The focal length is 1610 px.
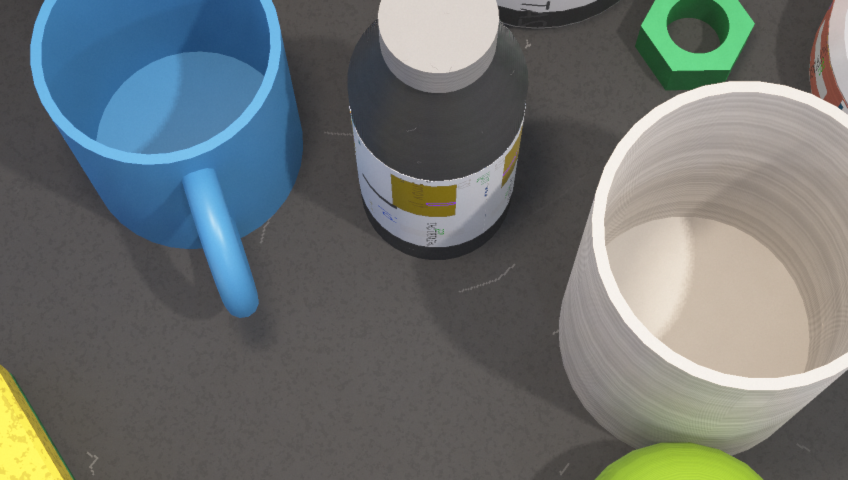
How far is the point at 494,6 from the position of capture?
399 millimetres

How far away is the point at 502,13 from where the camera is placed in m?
0.530

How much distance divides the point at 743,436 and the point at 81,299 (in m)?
0.211

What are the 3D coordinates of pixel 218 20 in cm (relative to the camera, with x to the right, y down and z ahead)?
(-6.5, -6.9, 50.7)

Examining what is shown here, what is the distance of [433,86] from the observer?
403 millimetres

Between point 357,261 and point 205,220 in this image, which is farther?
point 357,261

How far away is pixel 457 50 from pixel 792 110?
0.093 meters

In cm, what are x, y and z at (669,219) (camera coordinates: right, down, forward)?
(7.9, -0.7, 51.7)

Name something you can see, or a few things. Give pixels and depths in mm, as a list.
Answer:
- bottle [437,123]: 418 mm

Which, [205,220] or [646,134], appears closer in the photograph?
[646,134]

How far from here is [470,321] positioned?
1.679 feet

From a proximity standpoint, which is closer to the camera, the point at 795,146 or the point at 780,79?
the point at 795,146

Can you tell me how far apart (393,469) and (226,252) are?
9.6 cm

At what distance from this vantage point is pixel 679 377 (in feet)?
1.319

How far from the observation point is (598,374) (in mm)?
459

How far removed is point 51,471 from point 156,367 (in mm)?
55

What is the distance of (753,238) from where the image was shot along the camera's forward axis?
0.515 meters

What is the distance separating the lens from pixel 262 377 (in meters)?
0.507
